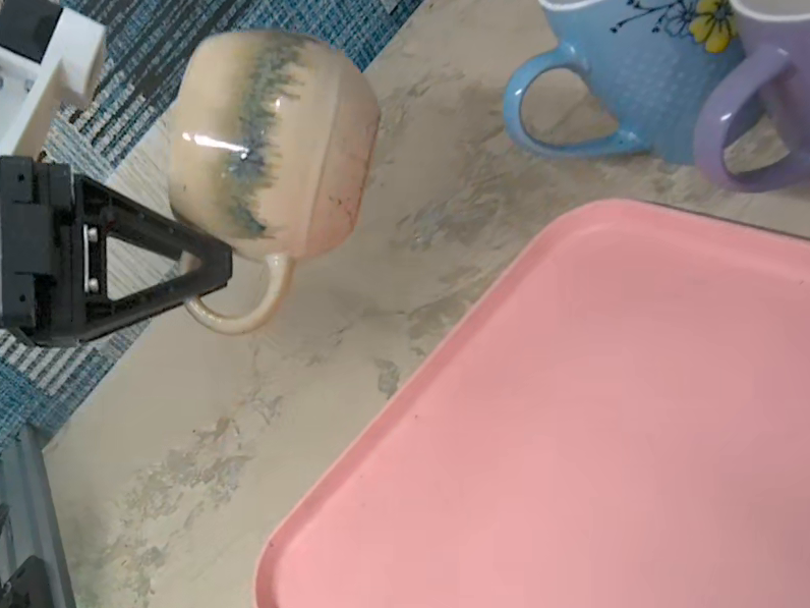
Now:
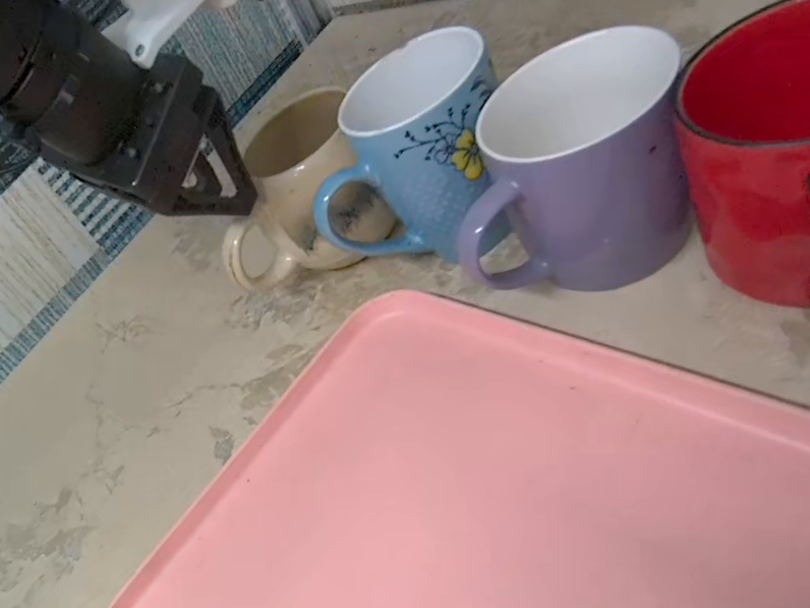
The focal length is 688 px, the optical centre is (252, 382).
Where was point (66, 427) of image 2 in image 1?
[224, 354]
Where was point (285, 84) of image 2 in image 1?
out of view
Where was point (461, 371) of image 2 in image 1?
[685, 295]
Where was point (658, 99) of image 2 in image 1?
out of view
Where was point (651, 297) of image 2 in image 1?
out of view
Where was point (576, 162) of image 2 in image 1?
out of view
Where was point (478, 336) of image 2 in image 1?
[710, 253]
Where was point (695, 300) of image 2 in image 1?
out of view
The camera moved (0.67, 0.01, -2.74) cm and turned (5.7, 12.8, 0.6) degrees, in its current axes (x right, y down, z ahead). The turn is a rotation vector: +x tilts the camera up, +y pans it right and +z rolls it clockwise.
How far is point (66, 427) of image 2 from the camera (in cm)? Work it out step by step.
In image 1: (224, 354)
Lens distortion: small
Corrected for the turn = (224, 354) rotated by (-5.7, -12.8, -0.6) degrees = (66, 424)
Parallax in y = 424 - 427 = -3 px, too small to triangulate
Depth: about 55.4 cm
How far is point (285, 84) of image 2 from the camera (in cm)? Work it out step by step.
In image 1: out of view, so can't triangulate
Depth: about 73.5 cm
